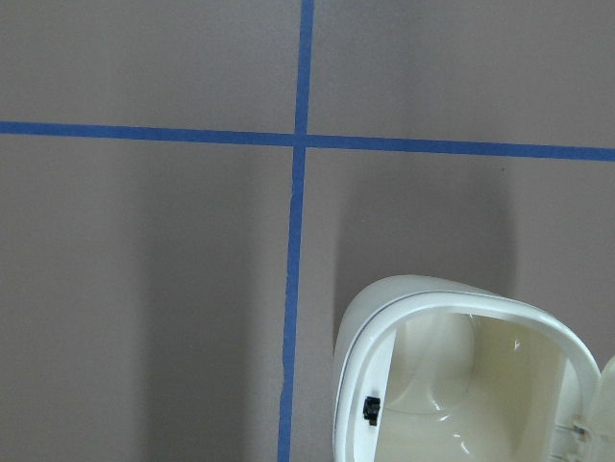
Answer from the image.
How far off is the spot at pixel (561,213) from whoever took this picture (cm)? 36.0 cm
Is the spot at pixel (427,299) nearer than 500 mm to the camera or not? yes
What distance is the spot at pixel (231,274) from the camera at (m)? 0.365 m
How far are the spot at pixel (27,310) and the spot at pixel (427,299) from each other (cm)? 33.0 cm
